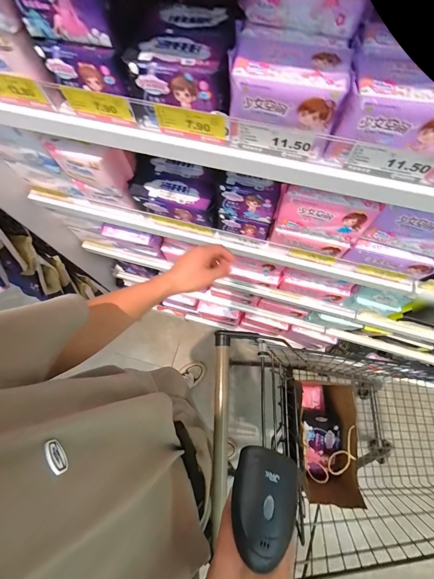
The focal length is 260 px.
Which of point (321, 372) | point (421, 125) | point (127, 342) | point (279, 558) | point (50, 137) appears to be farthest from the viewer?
point (127, 342)

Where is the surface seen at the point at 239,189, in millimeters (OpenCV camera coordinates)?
(37, -166, 433)

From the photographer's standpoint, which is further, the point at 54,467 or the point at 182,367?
the point at 182,367

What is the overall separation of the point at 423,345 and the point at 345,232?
0.678 m

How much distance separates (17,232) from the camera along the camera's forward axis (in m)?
0.624

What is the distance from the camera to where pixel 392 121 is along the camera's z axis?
261 mm

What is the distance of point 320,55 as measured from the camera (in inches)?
10.35

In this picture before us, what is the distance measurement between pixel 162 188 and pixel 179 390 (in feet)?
1.371

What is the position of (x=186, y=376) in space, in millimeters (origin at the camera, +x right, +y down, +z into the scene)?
(-148, 420, 1263)

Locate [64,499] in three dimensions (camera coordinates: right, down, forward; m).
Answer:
(-0.101, 0.139, 0.172)

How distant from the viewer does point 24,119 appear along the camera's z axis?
403 millimetres

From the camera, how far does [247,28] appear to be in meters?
0.275

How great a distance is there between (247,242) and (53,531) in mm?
500

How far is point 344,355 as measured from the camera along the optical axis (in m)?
1.095

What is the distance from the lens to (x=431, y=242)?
413 mm

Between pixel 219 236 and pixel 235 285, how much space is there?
0.259m

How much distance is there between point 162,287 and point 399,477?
935mm

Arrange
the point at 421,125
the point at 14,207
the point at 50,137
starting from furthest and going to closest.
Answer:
the point at 14,207 → the point at 50,137 → the point at 421,125

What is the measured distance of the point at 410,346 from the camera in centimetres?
88.3

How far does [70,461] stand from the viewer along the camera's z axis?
0.190 meters

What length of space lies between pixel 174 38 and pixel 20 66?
201mm

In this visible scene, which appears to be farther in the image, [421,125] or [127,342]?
[127,342]

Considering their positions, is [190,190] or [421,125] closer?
[421,125]
